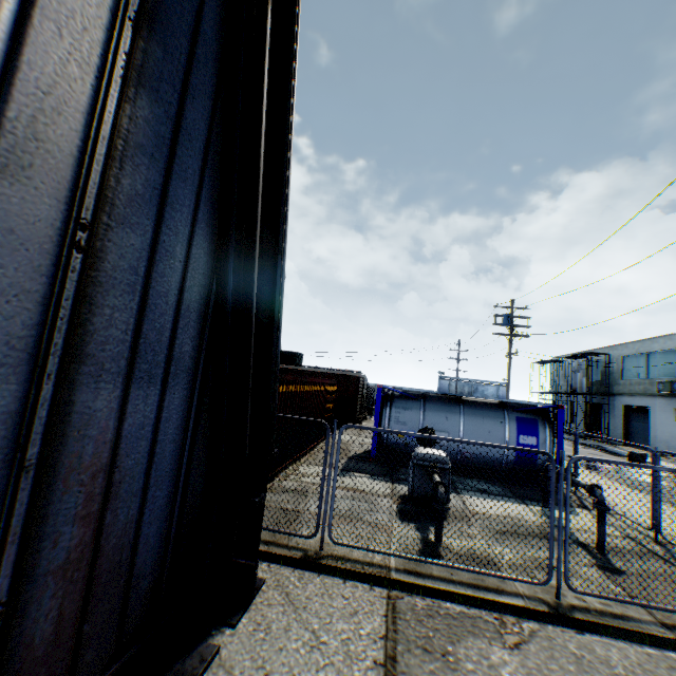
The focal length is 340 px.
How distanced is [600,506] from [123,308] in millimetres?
9439

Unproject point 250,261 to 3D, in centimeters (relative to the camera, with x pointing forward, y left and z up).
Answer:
(350, 90, 79)

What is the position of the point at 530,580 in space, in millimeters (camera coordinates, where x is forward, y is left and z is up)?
(5312, -3030, -3810)

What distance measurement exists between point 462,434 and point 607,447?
26.0 m

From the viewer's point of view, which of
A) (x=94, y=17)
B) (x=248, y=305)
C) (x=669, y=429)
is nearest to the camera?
(x=94, y=17)

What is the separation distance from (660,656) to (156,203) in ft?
20.6

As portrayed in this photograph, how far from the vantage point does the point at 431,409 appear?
43.9 ft

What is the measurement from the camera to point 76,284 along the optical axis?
1741mm

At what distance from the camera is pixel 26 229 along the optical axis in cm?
149

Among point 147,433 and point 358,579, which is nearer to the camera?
point 147,433

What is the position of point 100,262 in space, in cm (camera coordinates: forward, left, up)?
(187, 131, 42)

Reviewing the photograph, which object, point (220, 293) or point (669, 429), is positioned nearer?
point (220, 293)

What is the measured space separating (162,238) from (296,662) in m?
3.61

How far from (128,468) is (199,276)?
1.49 meters

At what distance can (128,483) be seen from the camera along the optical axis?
2217mm

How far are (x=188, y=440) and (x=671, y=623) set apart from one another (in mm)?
7234

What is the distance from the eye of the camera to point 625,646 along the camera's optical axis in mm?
3566

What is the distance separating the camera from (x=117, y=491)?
7.01ft

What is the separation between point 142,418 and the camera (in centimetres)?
229

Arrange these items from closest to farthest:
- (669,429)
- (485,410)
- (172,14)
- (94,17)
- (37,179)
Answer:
(37,179) < (94,17) < (172,14) < (485,410) < (669,429)

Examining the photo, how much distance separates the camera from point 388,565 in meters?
5.61

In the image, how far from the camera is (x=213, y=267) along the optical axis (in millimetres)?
2979

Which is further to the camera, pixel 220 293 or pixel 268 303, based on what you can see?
pixel 268 303
